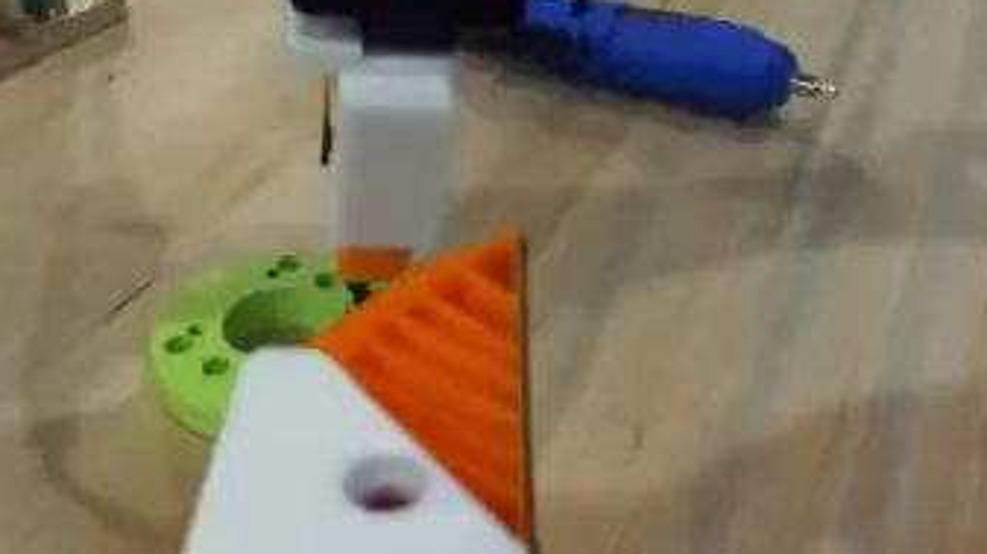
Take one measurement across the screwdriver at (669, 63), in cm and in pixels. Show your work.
Actual span ≈ 4.3 cm
Opposite edges: (661, 99), (681, 17)
Apparent span = √((681 - 661)² + (99 - 17)²) = 84 px
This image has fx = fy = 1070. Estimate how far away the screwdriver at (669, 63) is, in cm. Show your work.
Depth = focal length · actual span / apparent span = 1070 · 4.3 / 84 = 54.8 cm
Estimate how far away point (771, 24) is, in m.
0.646
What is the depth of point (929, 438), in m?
0.381
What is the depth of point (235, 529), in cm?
12.5
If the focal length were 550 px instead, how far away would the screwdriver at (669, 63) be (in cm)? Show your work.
Depth = focal length · actual span / apparent span = 550 · 4.3 / 84 = 28.2 cm
